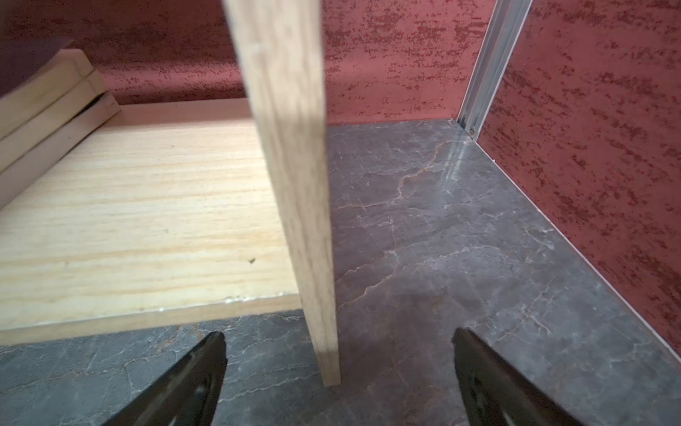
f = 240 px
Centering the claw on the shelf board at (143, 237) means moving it 8.6 centimeters left and 3.0 centimeters up.
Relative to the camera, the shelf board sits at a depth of 10.5 centimeters.
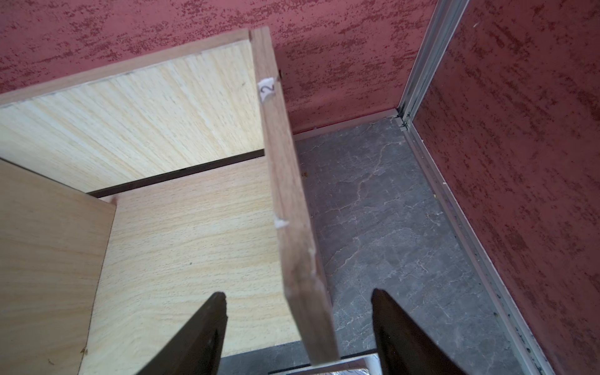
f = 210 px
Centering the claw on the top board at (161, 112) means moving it 9.2 centimeters left and 6.4 centimeters up.
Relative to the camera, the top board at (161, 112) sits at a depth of 14.0 centimeters.
